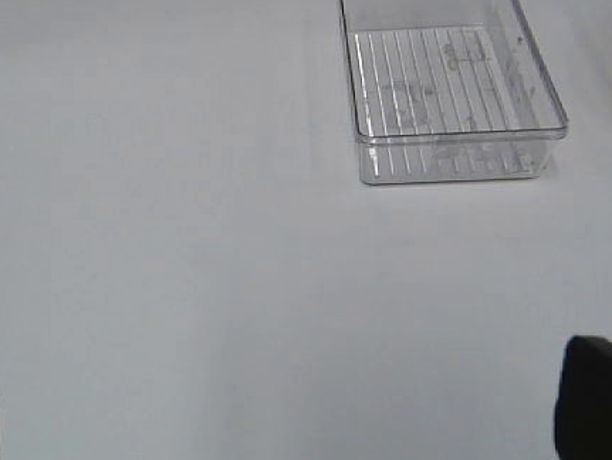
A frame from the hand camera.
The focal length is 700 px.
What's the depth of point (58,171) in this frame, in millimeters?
492 mm.
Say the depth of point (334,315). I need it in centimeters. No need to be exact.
42 cm.
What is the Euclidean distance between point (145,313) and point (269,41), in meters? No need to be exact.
0.27 m.
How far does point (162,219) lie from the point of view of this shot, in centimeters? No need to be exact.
46 cm.
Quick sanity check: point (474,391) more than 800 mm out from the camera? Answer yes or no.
No.
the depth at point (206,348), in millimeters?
403 mm.
